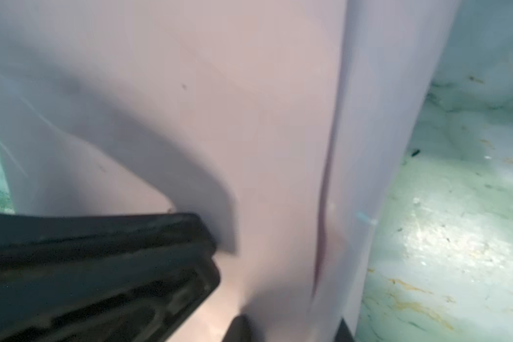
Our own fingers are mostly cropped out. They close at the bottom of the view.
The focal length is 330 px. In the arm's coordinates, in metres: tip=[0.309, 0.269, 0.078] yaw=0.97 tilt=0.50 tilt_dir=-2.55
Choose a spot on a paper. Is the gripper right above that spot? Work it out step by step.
Paper: pixel (175, 36)
Spot straight below the gripper: (282, 331)
Error right in the picture: about -0.017 m
Error up in the picture: about 0.076 m
Picture right, in the arm's axes = (cos(yaw), sin(yaw)) = (cos(0.97), sin(0.97)) = (0.565, 0.825)
Picture up, in the arm's axes = (-sin(yaw), cos(yaw)) = (-0.825, 0.565)
Move = error right * picture right + error up * picture up = -0.017 * (0.565, 0.825) + 0.076 * (-0.825, 0.565) = (-0.072, 0.029) m
Goal = tip + move = (0.309, 0.269) + (-0.072, 0.029) = (0.237, 0.298) m
Distance to move = sqrt((-0.072)^2 + 0.029^2) = 0.078 m
Lined up (within 0.02 m)? 0.078 >= 0.02, so no
